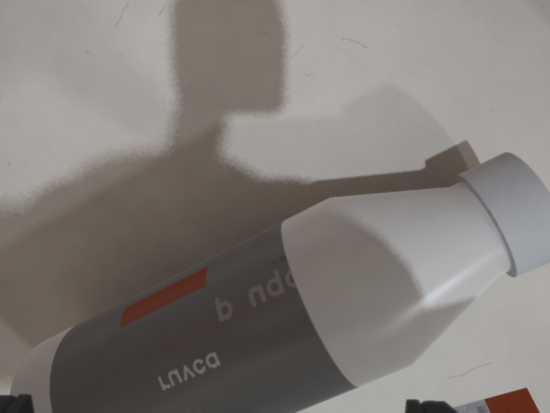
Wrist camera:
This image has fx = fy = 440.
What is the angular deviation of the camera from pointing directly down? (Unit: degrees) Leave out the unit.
15

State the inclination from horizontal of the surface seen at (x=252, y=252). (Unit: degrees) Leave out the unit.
72

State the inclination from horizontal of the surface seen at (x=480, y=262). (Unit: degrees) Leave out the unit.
23

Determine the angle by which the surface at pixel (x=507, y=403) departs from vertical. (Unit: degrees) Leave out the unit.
39

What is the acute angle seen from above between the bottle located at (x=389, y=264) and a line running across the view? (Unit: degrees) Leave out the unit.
29

